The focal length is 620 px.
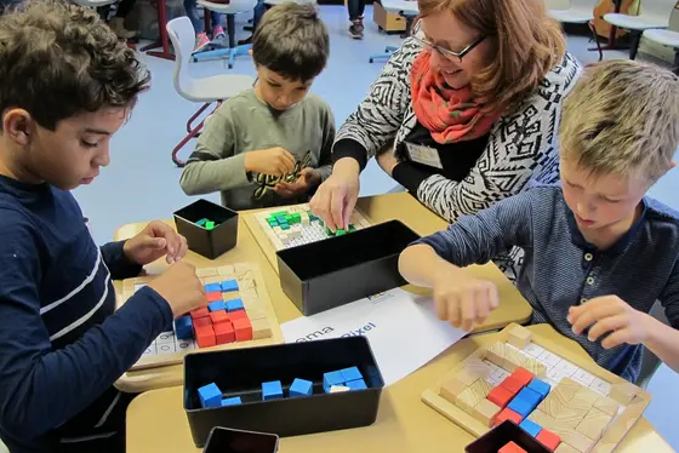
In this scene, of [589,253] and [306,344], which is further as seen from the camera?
[589,253]

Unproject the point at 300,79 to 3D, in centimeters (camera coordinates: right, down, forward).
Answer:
(-10, -38, 161)

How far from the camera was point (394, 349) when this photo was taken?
1.02 m

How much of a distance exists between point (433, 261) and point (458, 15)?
0.55 m

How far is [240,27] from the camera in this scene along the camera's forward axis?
20.0 feet

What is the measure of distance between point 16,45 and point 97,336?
0.43 metres

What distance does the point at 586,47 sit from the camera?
226 inches

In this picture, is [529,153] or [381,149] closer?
[529,153]

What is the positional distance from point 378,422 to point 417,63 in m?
1.00

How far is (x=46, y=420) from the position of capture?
0.81m

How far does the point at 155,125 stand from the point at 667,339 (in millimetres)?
3431

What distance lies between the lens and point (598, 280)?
113cm

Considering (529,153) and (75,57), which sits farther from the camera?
(529,153)

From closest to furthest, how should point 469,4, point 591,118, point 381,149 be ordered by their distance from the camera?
point 591,118, point 469,4, point 381,149

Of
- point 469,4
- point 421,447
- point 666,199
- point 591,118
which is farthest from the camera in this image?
point 666,199

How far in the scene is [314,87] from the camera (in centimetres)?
447

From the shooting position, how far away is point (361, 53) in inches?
214

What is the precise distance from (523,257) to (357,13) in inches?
203

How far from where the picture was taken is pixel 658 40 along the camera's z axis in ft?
14.6

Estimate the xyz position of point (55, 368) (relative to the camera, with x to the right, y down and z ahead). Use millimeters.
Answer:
(-374, 187, 804)

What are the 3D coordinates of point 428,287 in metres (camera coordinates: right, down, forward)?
(0.16, 0.11, 1.11)

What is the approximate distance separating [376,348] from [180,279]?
0.34m

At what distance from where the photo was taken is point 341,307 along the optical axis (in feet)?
3.63
